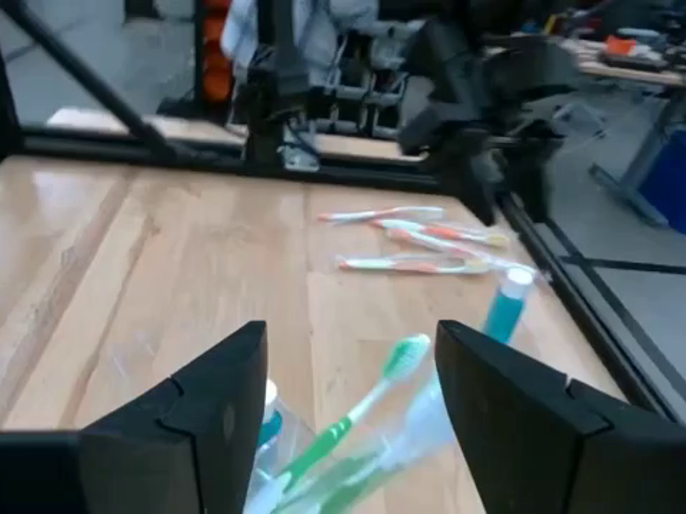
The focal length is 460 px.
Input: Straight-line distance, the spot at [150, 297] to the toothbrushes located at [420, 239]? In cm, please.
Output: They're about 33.0 centimetres apart.
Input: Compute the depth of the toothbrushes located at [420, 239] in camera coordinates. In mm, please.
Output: Approximately 592 millimetres.
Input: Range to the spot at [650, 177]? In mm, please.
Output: Close to 2730 millimetres.
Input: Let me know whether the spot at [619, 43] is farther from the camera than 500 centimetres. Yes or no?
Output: no
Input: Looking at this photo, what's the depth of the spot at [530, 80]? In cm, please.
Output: Close to 36.5 centimetres.
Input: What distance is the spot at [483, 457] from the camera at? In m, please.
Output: Looks like 0.086 metres.
